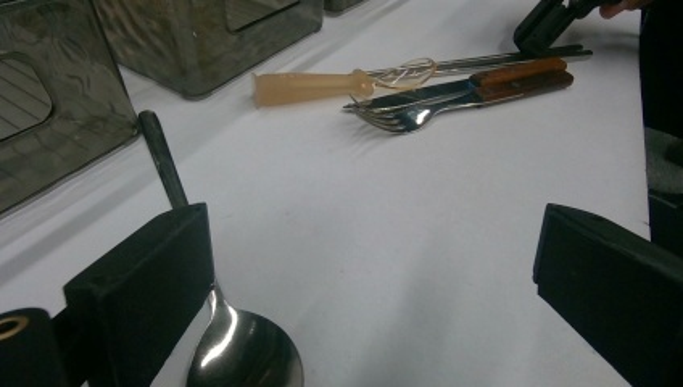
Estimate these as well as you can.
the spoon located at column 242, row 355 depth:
11 cm
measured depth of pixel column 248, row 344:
12 cm
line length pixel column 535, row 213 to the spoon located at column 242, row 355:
16 cm
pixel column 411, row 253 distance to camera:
16 cm
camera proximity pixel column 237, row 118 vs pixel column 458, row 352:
pixel column 458, row 352
